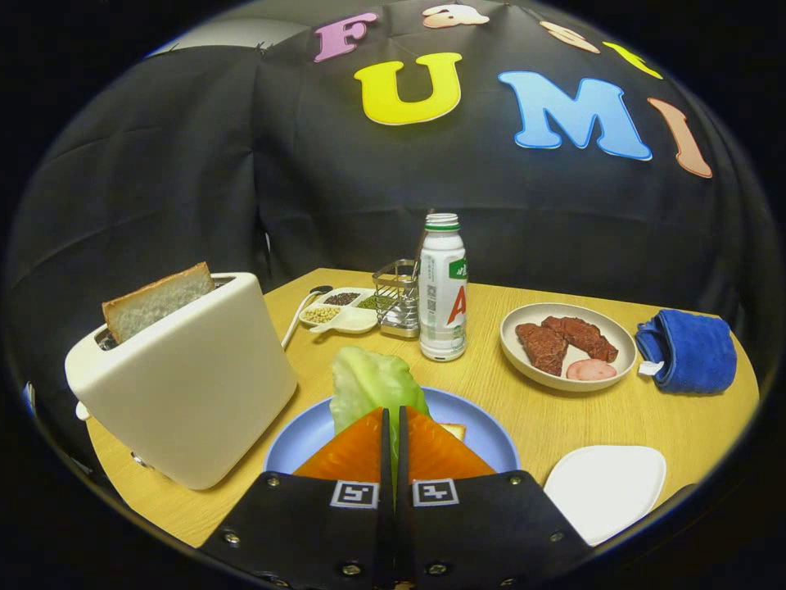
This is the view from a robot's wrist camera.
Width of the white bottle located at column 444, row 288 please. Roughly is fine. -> 6 centimeters.
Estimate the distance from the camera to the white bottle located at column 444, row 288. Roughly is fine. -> 30 centimeters.
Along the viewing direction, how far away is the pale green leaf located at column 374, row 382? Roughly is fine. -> 16 centimeters.
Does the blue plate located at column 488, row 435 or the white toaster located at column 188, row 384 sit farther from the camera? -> The blue plate.
